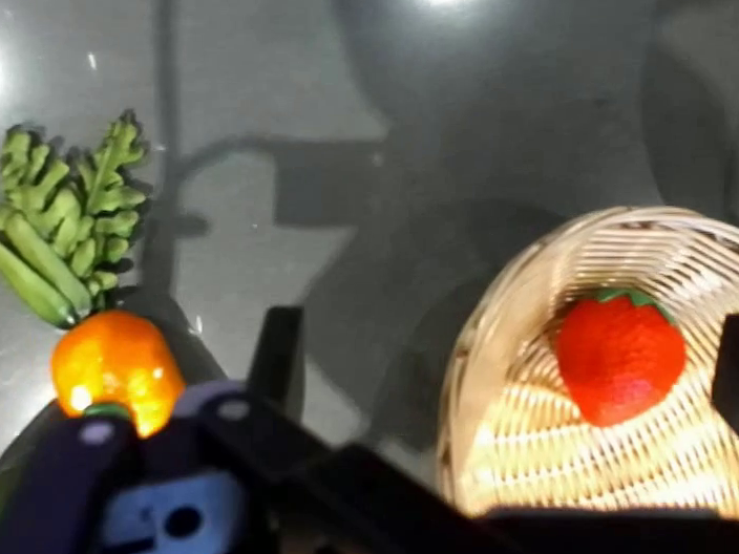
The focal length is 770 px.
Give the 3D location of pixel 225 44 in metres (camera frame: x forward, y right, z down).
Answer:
(0.287, -0.054, -0.087)

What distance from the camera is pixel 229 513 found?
0.116 meters

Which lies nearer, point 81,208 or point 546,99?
point 81,208

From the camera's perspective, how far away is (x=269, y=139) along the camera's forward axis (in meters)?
0.291

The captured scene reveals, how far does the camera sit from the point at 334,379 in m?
0.302

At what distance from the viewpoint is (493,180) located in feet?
1.003

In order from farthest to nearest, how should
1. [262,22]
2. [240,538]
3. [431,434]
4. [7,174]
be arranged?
[431,434]
[262,22]
[7,174]
[240,538]

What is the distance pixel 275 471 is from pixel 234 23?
0.744 ft

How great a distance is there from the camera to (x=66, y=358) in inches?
9.85

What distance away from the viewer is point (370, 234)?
0.300 m

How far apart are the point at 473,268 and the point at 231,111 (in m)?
0.112

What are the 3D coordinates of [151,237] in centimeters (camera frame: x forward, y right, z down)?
(28.7, -8.1, -1.5)

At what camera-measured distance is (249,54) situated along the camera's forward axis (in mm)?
288

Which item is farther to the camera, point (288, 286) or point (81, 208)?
point (288, 286)

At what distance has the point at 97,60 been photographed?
28.0 centimetres

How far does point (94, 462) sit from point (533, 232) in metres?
0.236

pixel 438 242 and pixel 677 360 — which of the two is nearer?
pixel 677 360

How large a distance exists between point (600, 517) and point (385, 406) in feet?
0.695

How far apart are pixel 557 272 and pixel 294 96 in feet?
0.388

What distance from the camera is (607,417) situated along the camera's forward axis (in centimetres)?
27.2

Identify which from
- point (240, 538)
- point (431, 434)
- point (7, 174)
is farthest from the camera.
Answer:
point (431, 434)

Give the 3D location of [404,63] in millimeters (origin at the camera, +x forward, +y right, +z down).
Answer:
(297, 14, -83)

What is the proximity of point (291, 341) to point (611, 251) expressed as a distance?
0.165 meters
